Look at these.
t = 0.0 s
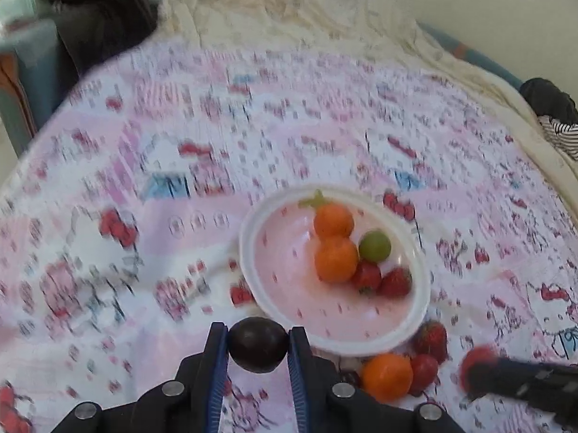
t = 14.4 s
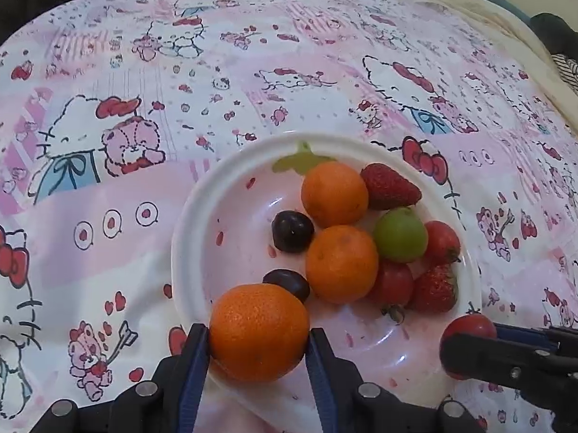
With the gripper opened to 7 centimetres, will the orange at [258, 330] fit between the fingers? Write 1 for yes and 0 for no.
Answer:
1
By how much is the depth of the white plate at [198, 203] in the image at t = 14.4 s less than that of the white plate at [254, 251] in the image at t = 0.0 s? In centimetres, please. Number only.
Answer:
10.7
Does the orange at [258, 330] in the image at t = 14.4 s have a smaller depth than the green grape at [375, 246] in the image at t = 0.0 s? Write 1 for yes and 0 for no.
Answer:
1
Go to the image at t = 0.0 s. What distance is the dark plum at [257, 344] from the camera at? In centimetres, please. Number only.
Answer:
10.8
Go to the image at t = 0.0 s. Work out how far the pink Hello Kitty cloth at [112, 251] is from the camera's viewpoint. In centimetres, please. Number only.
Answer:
24.5
